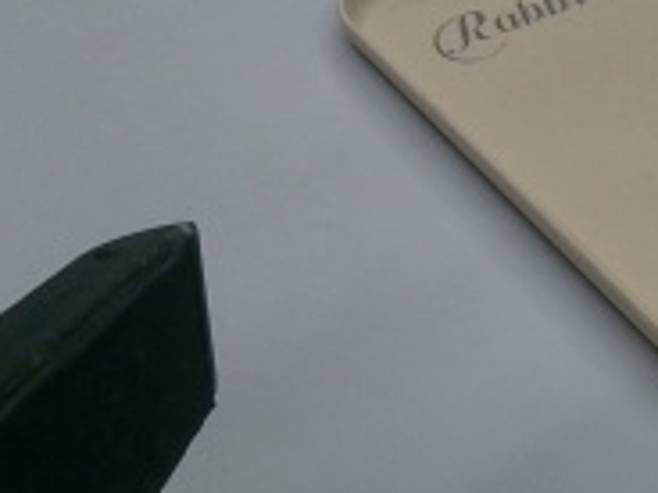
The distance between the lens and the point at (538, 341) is 20.8 cm.
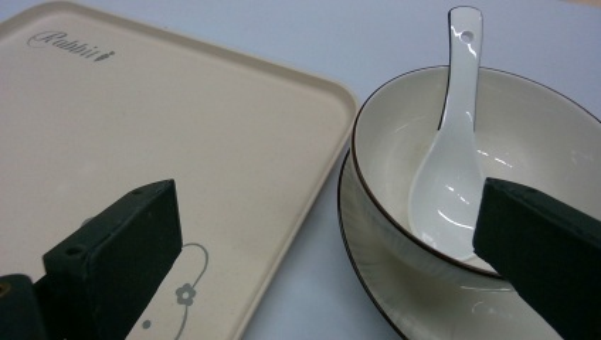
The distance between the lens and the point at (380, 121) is 16.0 cm.
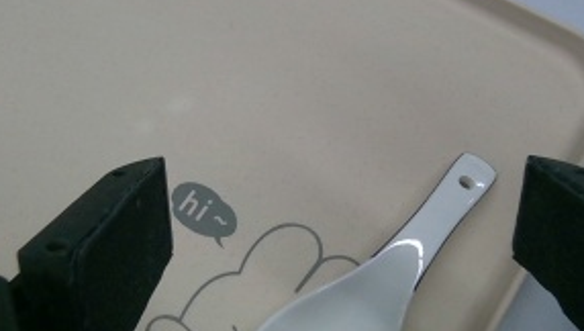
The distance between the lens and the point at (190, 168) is 19.3 cm.
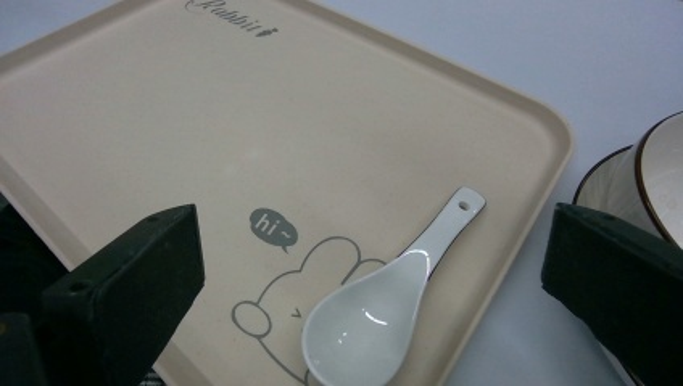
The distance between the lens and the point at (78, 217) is 20.0 cm.
